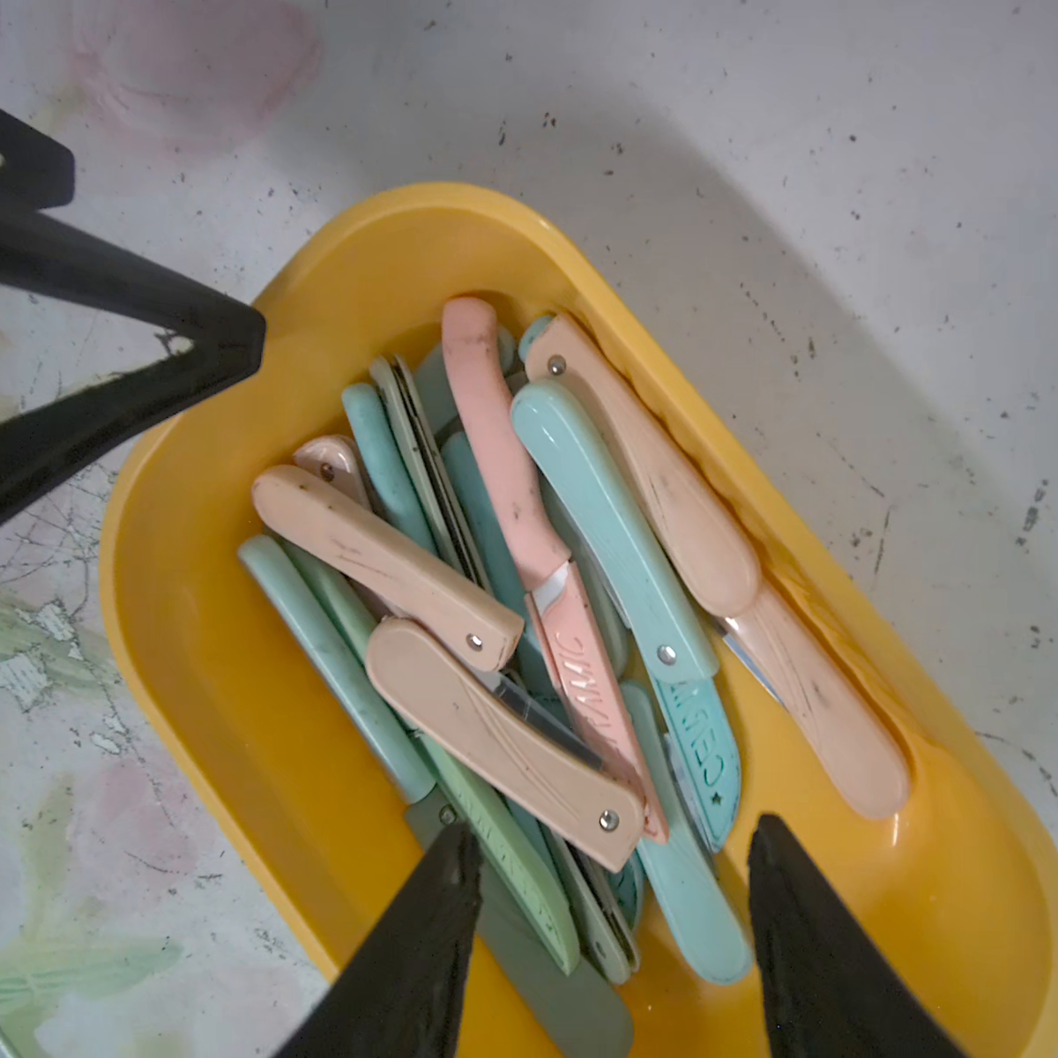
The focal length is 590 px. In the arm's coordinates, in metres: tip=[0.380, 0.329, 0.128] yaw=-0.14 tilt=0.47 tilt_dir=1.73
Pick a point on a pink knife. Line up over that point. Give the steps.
Pink knife: at (579, 666)
Going straight down, the gripper lands at: (651, 683)
Gap right in the image ≈ -0.022 m
Gap up in the image ≈ 0.006 m
Image right, in the arm's axes = (cos(yaw), sin(yaw)) = (cos(-0.14), sin(-0.14)) = (0.990, -0.140)
Image up, in the arm's axes = (-sin(yaw), cos(yaw)) = (0.140, 0.990)
Move = gap right × image right + gap up × image up = -0.022 × (0.990, -0.140) + 0.006 × (0.140, 0.990) = (-0.021, 0.009) m
New position = tip + move = (0.380, 0.329) + (-0.021, 0.009) = (0.359, 0.338) m
Distance to move = √((-0.021)² + 0.009²) = 0.023 m
Lined up before the move (within 0.02 m)? 0.023 ≥ 0.02, so no
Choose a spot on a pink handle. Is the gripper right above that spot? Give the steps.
Pink handle: at (467, 317)
Going straight down, the gripper lands at: (651, 683)
Gap right in the image ≈ -0.056 m
Gap up in the image ≈ 0.107 m
Image right, in the arm's axes = (cos(yaw), sin(yaw)) = (cos(-0.14), sin(-0.14)) = (0.990, -0.140)
Image up, in the arm's axes = (-sin(yaw), cos(yaw)) = (0.140, 0.990)
Move = gap right × image right + gap up × image up = -0.056 × (0.990, -0.140) + 0.107 × (0.140, 0.990) = (-0.040, 0.114) m
New position = tip + move = (0.380, 0.329) + (-0.040, 0.114) = (0.340, 0.443) m
Distance to move = √((-0.040)² + 0.114²) = 0.121 m
Lined up (within 0.02 m)? 0.121 ≥ 0.02, so no
